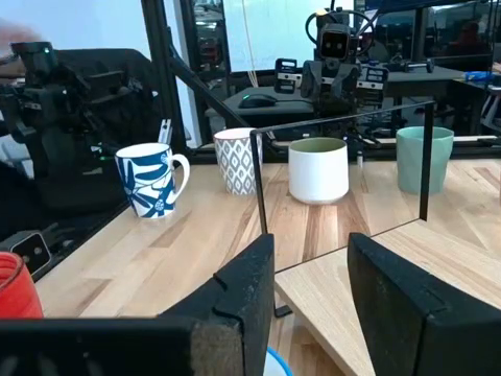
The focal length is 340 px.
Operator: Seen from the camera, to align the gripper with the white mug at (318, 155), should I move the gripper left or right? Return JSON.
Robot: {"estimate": "right"}
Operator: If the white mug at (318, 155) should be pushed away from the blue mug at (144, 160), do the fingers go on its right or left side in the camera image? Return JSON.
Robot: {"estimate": "left"}
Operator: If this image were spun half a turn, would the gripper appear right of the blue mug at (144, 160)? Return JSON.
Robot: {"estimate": "no"}
